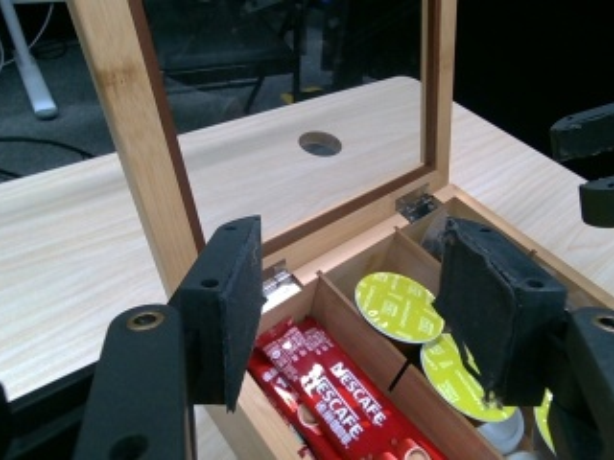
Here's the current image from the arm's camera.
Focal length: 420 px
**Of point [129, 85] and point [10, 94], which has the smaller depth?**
Point [129, 85].

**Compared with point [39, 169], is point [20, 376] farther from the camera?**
No.

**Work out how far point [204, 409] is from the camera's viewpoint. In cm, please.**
Around 25 cm.

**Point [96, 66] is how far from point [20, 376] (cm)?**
Around 20 cm.

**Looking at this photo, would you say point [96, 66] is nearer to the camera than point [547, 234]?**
Yes.

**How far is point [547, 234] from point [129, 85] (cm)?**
Around 40 cm.

